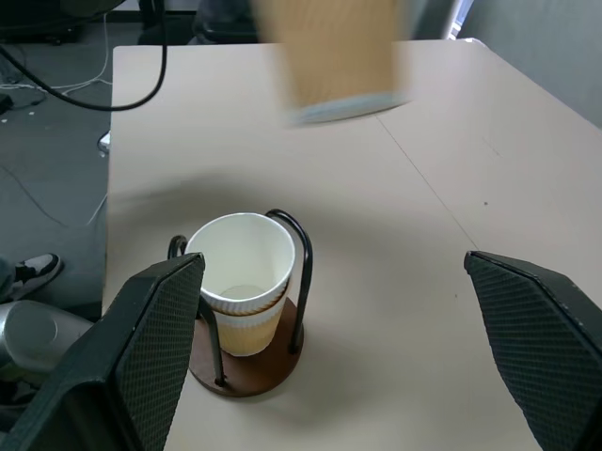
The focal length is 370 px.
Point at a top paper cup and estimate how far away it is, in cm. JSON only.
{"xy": [247, 249], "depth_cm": 28.2}
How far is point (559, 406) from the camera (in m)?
0.068
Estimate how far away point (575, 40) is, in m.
0.890
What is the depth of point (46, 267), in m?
1.117
